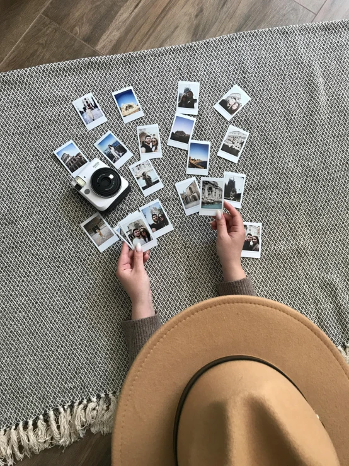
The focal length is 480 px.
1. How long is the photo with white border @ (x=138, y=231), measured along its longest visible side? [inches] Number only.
3.6
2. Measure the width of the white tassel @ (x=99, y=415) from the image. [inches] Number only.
0.7
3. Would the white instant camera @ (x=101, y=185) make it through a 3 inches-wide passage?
no
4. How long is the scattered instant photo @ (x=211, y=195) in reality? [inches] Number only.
3.4
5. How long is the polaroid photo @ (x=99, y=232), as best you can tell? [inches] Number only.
3.2
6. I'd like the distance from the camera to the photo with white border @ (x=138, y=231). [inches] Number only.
43.3
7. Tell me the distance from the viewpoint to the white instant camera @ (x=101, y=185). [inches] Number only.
41.7
